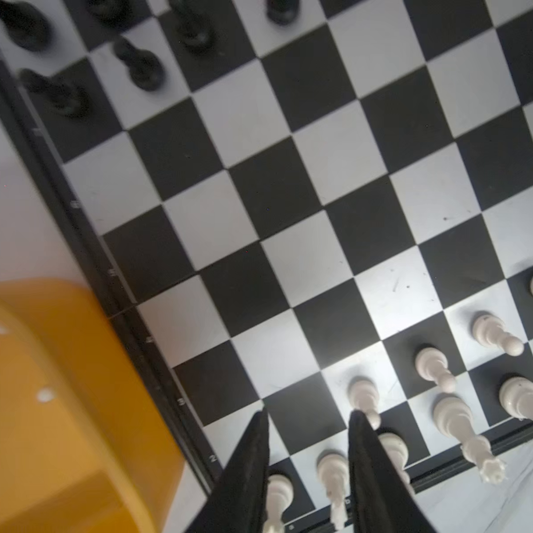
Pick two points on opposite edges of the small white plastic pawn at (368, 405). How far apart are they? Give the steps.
Actual size ~ 2.5 cm
Edge pixels: (355, 379), (378, 426)
Size in pixels = sqrt((378 - 355)**2 + (426 - 379)**2) = 52 px
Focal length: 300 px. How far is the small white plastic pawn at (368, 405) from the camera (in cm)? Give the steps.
Distance from the camera = focal length * actual size / size in pixels = 300 * 2.5 / 52 = 14.4 cm
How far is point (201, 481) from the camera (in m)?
0.17
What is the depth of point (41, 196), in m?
0.14
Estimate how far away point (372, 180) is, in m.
0.15
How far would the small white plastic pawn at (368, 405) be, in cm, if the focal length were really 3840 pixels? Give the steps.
Distance from the camera = focal length * actual size / size in pixels = 3840 * 2.5 / 52 = 184.6 cm
